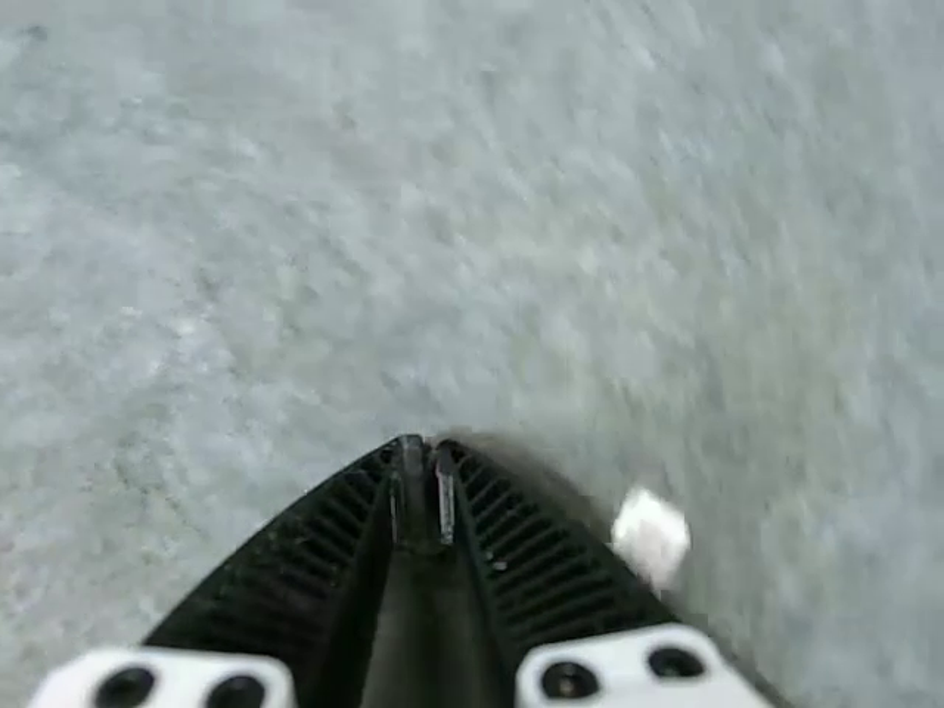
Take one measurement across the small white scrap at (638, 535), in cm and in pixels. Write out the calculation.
True size ≈ 1.8 cm
Edge pixels: (612, 523), (683, 556)
Apparent size = √((683 - 612)² + (556 - 523)²) = 78 px
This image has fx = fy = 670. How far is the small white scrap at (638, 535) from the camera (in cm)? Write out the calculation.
Distance = focal length · true size / apparent size = 670 · 1.8 / 78 = 15.5 cm
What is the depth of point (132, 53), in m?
0.146
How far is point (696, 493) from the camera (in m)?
0.152
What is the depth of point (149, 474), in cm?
13.5
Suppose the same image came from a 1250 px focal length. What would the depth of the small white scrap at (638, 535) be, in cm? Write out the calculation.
Distance = focal length · true size / apparent size = 1250 · 1.8 / 78 = 28.8 cm
